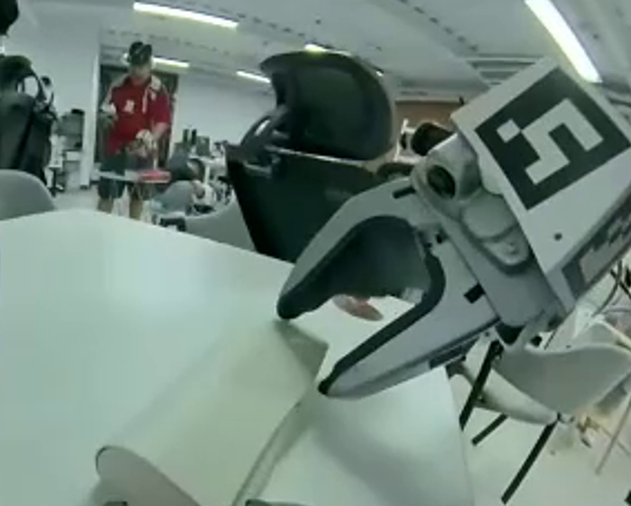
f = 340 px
**Question:** Camera-to-point at (299, 117) range (cm)? No need to be exact. Leave out the unit.
**Answer:** 66

**Question:** Let me know whether the case at (228, 417) is farther from the camera than 7 centimetres. (Y/N)
**Answer:** Y.

**Question:** I need the actual distance from the point at (299, 117) to the point at (159, 25), not the on-screen one. In cm, please. No need to be exact. Leave out the unit.
**Answer:** 487

**Question:** Depth reading at the point at (233, 96) (cm)? No need to be exact. Leave out the unit.
**Answer:** 486

**Question:** Is it the case that the point at (159, 25) lies farther from the camera than the point at (391, 333)? (Y/N)
**Answer:** Y.

**Question:** how far apart the point at (233, 96) and the case at (228, 417)
In cm, please. No need to be exact. Leave out the unit.
**Answer:** 541

**Question:** Who's farther from the camera here, the point at (146, 337) or the point at (30, 203)?
**Answer:** point at (30, 203)

**Question:** what depth is the point at (16, 386) at
In cm, please. No need to be exact. Leave out the unit.
**Answer:** 12

